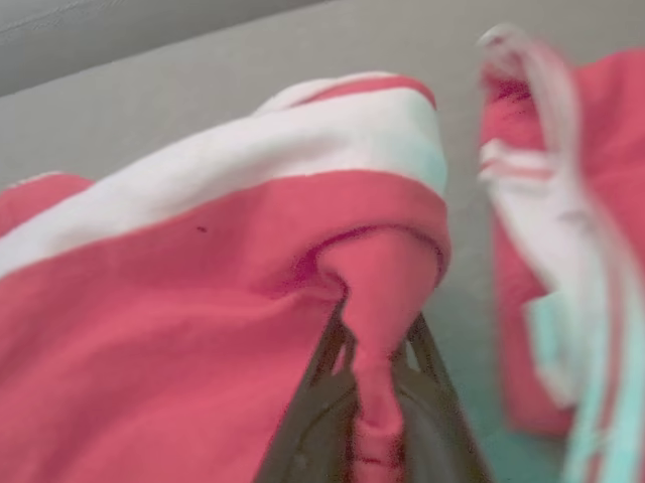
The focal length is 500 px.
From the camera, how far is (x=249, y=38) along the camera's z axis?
0.894 ft

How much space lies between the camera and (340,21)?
0.259 m

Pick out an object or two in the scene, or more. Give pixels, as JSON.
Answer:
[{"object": "white band", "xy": [178, 181]}]

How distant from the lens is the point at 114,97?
273mm

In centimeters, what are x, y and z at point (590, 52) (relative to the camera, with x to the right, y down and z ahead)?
(11.0, -7.8, 19.9)

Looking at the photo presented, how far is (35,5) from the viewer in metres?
0.477

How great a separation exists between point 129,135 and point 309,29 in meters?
0.104

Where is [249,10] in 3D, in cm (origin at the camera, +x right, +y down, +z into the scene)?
(-6.3, -20.2, 45.3)

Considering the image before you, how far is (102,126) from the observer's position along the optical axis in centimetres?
25.9

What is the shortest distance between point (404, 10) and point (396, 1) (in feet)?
0.037

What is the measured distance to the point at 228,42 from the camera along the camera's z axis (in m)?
0.276

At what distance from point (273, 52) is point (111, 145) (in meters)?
0.090

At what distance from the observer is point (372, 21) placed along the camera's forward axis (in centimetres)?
25.1

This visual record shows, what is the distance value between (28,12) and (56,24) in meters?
0.030

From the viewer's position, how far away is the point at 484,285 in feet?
0.518
